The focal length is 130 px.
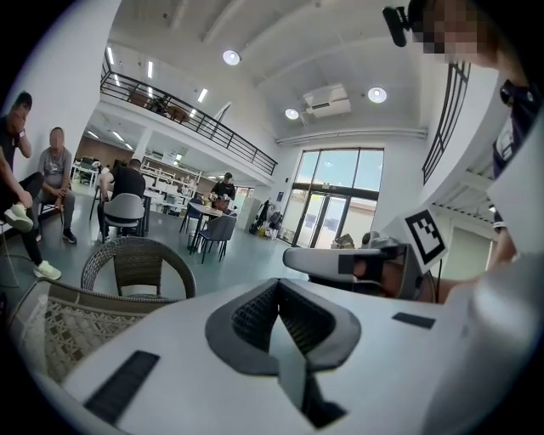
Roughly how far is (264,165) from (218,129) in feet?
7.962

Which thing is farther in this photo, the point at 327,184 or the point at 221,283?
the point at 327,184

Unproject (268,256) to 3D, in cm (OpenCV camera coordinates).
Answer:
(-14.1, 96.3, 306.0)

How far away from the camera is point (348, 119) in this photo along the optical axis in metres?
3.647

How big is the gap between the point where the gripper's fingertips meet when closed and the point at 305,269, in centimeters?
3.7

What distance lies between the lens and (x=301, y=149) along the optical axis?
5.134 metres

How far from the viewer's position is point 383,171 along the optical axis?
3.081 m

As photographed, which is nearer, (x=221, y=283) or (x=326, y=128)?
(x=221, y=283)

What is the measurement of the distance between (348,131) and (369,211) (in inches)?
111.90

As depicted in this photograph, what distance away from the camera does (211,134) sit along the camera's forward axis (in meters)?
3.674

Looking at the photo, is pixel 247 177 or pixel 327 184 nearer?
pixel 327 184

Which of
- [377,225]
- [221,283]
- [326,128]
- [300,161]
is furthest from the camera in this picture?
[300,161]

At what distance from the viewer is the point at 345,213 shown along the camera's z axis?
12.809ft

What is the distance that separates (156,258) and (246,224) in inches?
188.45

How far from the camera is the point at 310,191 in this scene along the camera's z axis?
4854mm

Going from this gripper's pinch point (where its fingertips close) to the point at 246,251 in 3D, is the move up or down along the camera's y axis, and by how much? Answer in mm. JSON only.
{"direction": "down", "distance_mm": 752}

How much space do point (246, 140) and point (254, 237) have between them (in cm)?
378.6

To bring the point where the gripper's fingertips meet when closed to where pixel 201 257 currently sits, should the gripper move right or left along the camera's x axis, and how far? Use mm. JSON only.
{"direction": "left", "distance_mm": 1139}

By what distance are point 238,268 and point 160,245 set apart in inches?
60.56

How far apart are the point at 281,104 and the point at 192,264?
607.8cm

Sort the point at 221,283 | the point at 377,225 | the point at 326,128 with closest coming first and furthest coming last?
1. the point at 221,283
2. the point at 377,225
3. the point at 326,128

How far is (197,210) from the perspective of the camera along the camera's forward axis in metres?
1.879

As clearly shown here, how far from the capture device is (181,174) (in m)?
3.683

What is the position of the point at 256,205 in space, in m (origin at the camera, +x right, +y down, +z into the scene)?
(-0.758, -0.504, 5.455)

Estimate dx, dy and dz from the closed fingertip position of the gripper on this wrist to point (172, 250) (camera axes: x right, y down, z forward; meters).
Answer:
(-0.575, 0.133, 0.485)

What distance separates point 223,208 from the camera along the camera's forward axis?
2.093 meters

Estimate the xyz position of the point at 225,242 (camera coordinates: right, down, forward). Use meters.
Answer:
(-0.816, 0.435, 2.073)
